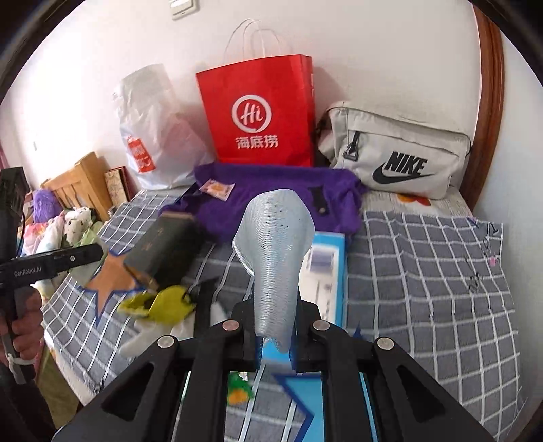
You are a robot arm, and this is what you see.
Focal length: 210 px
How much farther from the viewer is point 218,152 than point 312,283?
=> 10.4 inches.
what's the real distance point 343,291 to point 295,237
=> 5.3 inches.
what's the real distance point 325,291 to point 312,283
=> 0.7 inches.
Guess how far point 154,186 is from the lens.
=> 19.3 inches.
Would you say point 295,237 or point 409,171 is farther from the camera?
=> Point 409,171.
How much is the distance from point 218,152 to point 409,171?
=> 17.0 inches.
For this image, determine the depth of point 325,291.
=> 7.8 inches.
